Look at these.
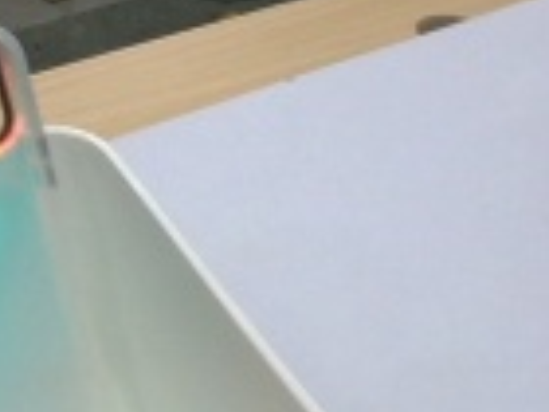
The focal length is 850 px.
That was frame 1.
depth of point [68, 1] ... 172.1 centimetres
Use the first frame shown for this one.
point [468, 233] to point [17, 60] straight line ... 22.3 centimetres
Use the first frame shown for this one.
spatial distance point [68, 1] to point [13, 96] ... 158.4 centimetres
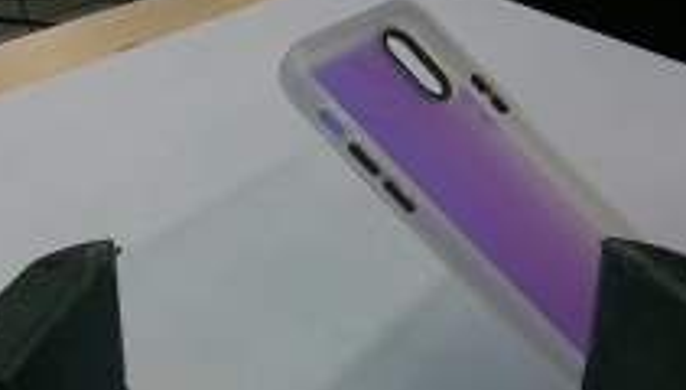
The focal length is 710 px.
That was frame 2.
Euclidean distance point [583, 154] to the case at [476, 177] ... 21.3 centimetres
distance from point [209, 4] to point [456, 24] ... 19.0 centimetres
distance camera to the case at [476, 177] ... 20.9 centimetres
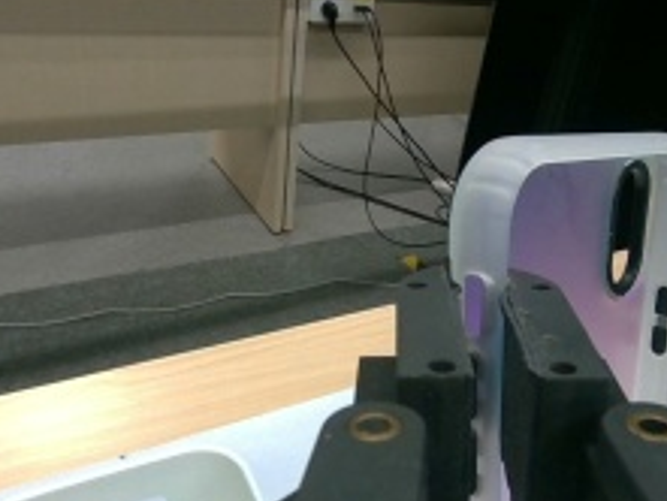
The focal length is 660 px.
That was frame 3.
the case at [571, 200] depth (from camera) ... 14.7 centimetres
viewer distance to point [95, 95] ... 148.5 centimetres
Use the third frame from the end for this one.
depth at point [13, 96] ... 23.0 centimetres
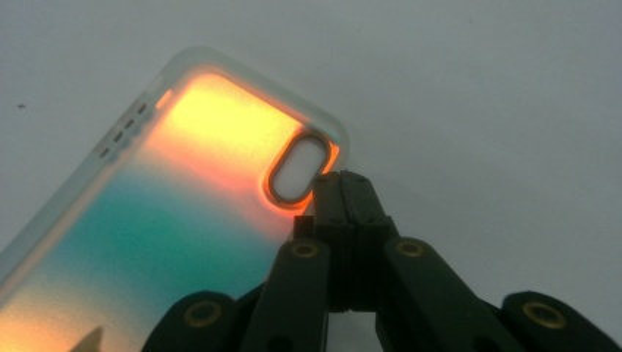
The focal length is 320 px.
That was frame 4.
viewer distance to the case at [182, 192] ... 11.5 centimetres
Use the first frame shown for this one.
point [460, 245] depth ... 37.3 centimetres
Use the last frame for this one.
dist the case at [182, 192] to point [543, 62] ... 16.0 centimetres
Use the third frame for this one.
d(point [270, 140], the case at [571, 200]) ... 164.7 centimetres
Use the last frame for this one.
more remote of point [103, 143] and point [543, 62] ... point [543, 62]
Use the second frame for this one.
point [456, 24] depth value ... 51.4 centimetres
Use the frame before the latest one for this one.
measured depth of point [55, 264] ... 165.6 centimetres
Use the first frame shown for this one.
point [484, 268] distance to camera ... 36.4 centimetres
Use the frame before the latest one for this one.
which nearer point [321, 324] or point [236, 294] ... point [321, 324]
